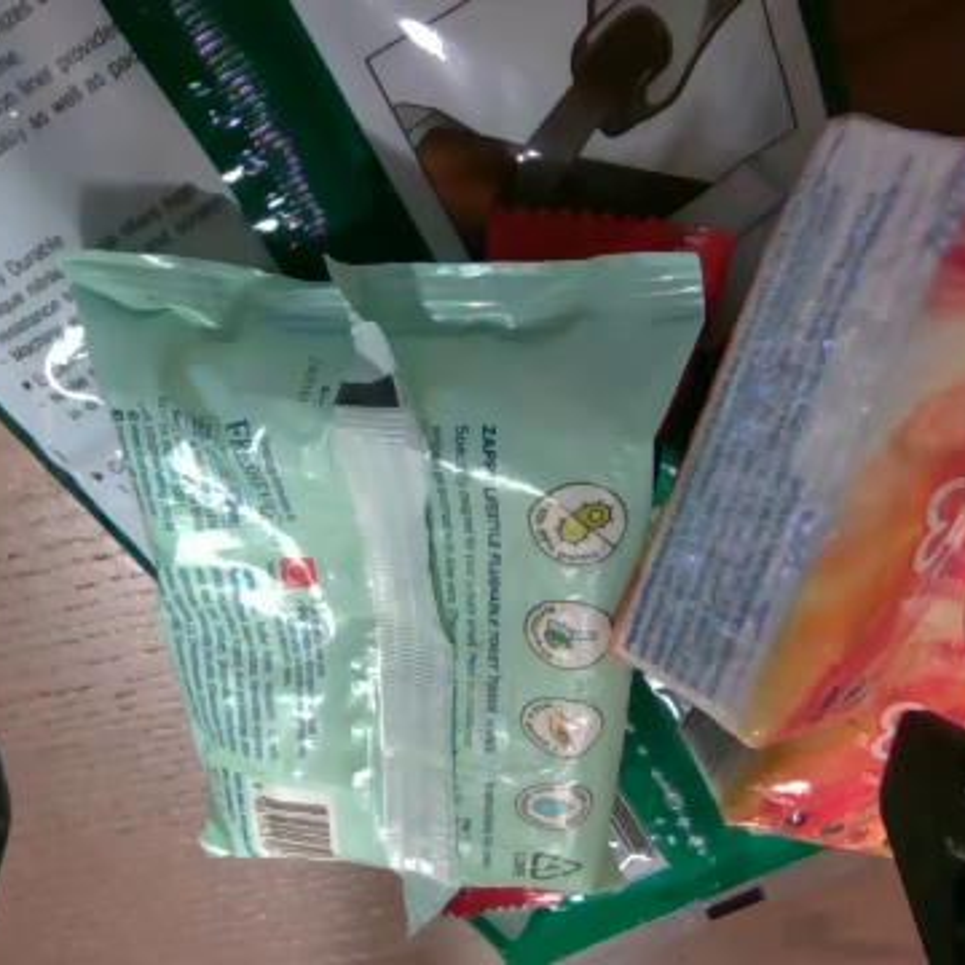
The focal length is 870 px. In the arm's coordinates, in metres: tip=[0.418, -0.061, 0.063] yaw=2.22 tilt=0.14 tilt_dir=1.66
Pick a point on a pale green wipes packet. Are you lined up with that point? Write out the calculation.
Pale green wipes packet: pixel (414, 561)
Spot straight below the gripper: (399, 604)
Error right in the image ≈ 0.002 m
Error up in the image ≈ 0.008 m
Image right, in the arm's axes = (cos(yaw), sin(yaw)) = (cos(2.22), sin(2.22)) = (-0.605, 0.797)
Image up, in the arm's axes = (-sin(yaw), cos(yaw)) = (-0.797, -0.605)
Move = error right × image right + error up × image up = 0.002 × (-0.605, 0.797) + 0.008 × (-0.797, -0.605) = (-0.008, -0.003) m
Target = tip + move = (0.418, -0.061) + (-0.008, -0.003) = (0.410, -0.064) m
Length of the move = √((-0.008)² + (-0.003)²) = 0.009 m
Lined up (within 0.02 m)? 0.009 < 0.02, so yes
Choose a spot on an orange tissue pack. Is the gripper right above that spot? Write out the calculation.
Orange tissue pack: pixel (864, 510)
Spot straight below the gripper: (399, 604)
Error right in the image ≈ 0.053 m
Error up in the image ≈ 0.025 m
Image right, in the arm's axes = (cos(yaw), sin(yaw)) = (cos(2.22), sin(2.22)) = (-0.605, 0.797)
Image up, in the arm's axes = (-sin(yaw), cos(yaw)) = (-0.797, -0.605)
Move = error right × image right + error up × image up = 0.053 × (-0.605, 0.797) + 0.025 × (-0.797, -0.605) = (-0.052, 0.027) m
Target = tip + move = (0.418, -0.061) + (-0.052, 0.027) = (0.366, -0.034) m
Length of the move = √((-0.052)² + 0.027²) = 0.059 m
Lined up (within 0.02 m)? 0.059 ≥ 0.02, so no
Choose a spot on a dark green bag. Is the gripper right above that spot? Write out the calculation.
Dark green bag: pixel (116, 162)
Spot straight below the gripper: (399, 604)
Error right in the image ≈ -0.034 m
Error up in the image ≈ 0.057 m
Image right, in the arm's axes = (cos(yaw), sin(yaw)) = (cos(2.22), sin(2.22)) = (-0.605, 0.797)
Image up, in the arm's axes = (-sin(yaw), cos(yaw)) = (-0.797, -0.605)
Move = error right × image right + error up × image up = -0.034 × (-0.605, 0.797) + 0.057 × (-0.797, -0.605) = (-0.025, -0.062) m
Target = tip + move = (0.418, -0.061) + (-0.025, -0.062) = (0.393, -0.123) m
Length of the move = √((-0.025)² + (-0.062)²) = 0.067 m
Lined up (within 0.02 m)? 0.067 ≥ 0.02, so no
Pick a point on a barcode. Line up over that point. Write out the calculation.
Barcode: pixel (293, 821)
Spot straight below the gripper: (399, 604)
Error right in the image ≈ -0.020 m
Error up in the image ≈ -0.054 m
Image right, in the arm's axes = (cos(yaw), sin(yaw)) = (cos(2.22), sin(2.22)) = (-0.605, 0.797)
Image up, in the arm's axes = (-sin(yaw), cos(yaw)) = (-0.797, -0.605)
Move = error right × image right + error up × image up = -0.020 × (-0.605, 0.797) + (-0.054) × (-0.797, -0.605) = (0.055, 0.017) m
Target = tip + move = (0.418, -0.061) + (0.055, 0.017) = (0.473, -0.044) m
Length of the move = √(0.055² + 0.017²) = 0.058 m
Lined up already (within 0.02 m)? 0.058 ≥ 0.02, so no
